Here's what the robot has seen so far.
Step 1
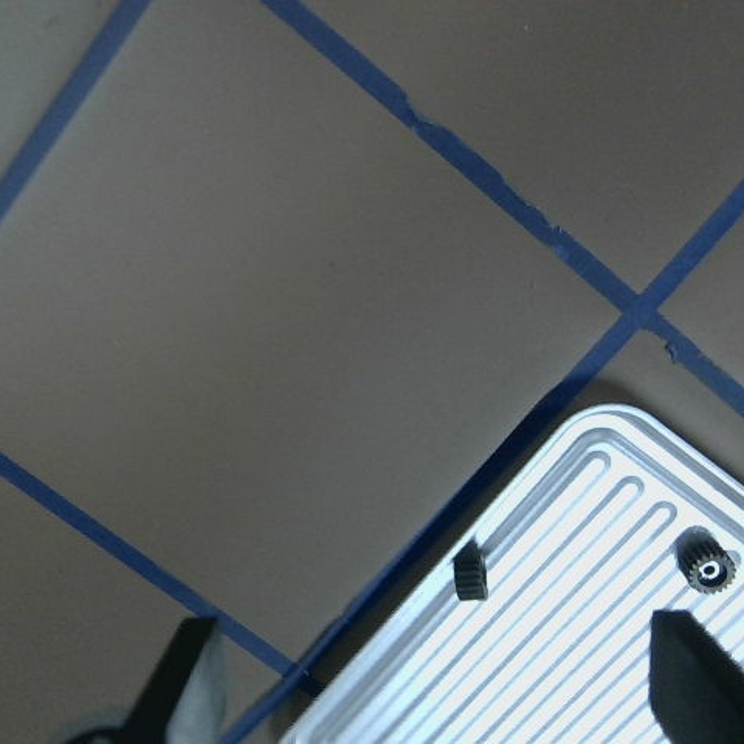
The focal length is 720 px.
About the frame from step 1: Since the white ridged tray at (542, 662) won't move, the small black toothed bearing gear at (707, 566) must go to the left in the image to meet it.
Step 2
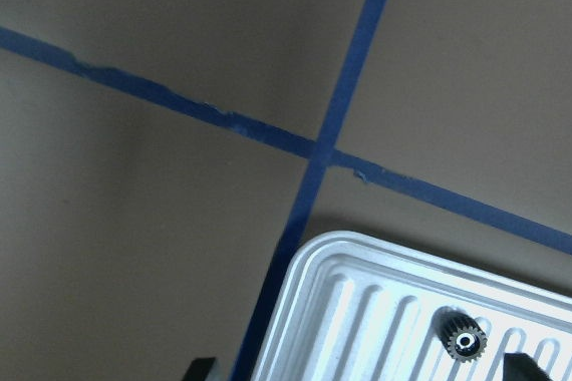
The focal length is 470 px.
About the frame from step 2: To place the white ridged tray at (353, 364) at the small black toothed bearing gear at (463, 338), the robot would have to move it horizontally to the right in the image.
